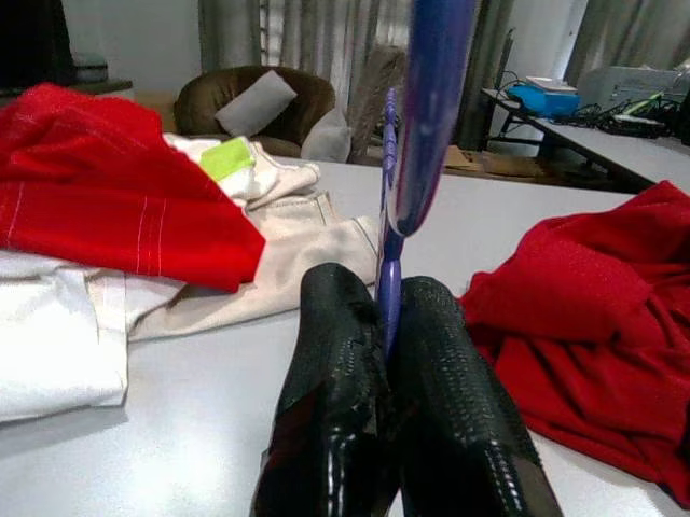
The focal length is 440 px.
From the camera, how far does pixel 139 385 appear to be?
268 millimetres

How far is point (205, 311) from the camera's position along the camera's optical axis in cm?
32.5

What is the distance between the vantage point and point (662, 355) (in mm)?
246

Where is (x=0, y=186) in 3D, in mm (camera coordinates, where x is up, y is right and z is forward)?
(44, -225, 285)

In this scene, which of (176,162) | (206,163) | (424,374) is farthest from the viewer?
(206,163)

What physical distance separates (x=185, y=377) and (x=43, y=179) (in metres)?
0.17

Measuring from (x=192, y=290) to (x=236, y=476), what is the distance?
0.16m

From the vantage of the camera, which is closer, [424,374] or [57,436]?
[424,374]

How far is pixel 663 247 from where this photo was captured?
31.7 centimetres

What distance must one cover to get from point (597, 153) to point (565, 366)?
0.88 m

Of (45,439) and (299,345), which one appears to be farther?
(45,439)

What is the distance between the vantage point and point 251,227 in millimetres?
385

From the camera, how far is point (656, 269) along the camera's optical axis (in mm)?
311

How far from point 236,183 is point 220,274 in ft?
0.43

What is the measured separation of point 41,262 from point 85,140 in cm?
8.9

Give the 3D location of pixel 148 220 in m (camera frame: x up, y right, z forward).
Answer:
(0.026, -0.147, 0.324)

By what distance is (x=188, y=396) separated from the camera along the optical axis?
10.37 inches

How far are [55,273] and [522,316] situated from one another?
304mm

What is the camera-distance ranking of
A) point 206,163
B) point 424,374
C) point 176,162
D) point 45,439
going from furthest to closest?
point 206,163, point 176,162, point 45,439, point 424,374

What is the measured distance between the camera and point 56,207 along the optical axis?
0.29m

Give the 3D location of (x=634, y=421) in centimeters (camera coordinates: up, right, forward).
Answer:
(-9.0, 15.6, 23.5)

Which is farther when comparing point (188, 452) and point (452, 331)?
point (188, 452)

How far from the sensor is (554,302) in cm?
27.3
